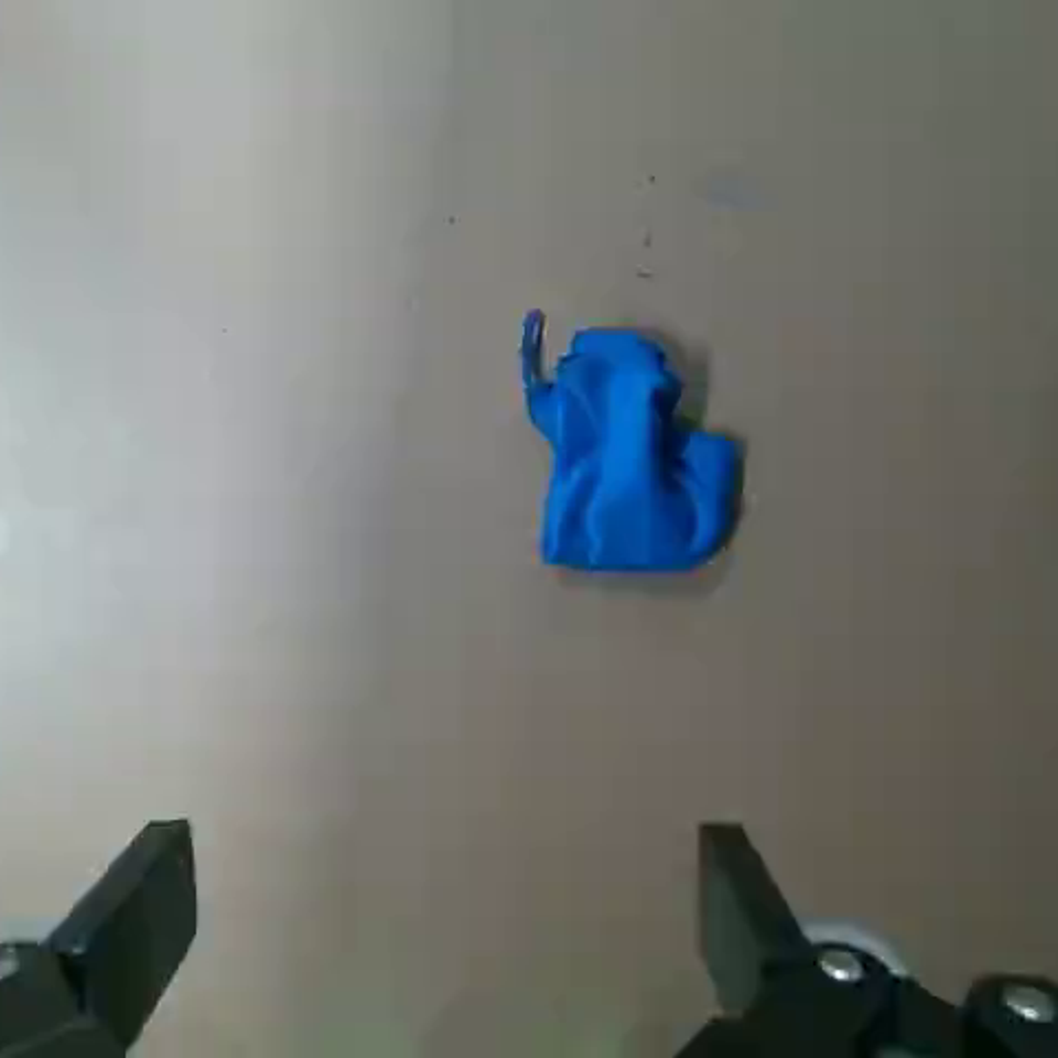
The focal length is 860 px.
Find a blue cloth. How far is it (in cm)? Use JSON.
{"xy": [644, 486], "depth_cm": 50.4}
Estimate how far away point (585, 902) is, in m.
0.591
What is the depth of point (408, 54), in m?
0.495
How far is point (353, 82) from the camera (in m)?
0.499
